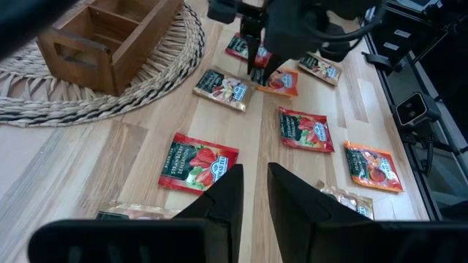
The axial distance from the jaws to the red strawberry sachet located at (200, 160) is 13.9cm.
Relative to the jaws, the side-to-side position of the red strawberry sachet located at (200, 160) is 4.9cm left.
